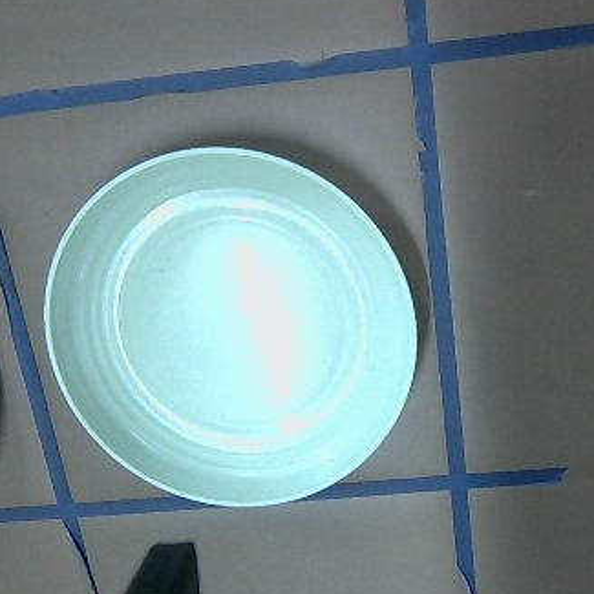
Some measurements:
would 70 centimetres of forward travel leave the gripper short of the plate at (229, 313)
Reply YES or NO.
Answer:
NO
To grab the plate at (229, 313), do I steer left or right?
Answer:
left
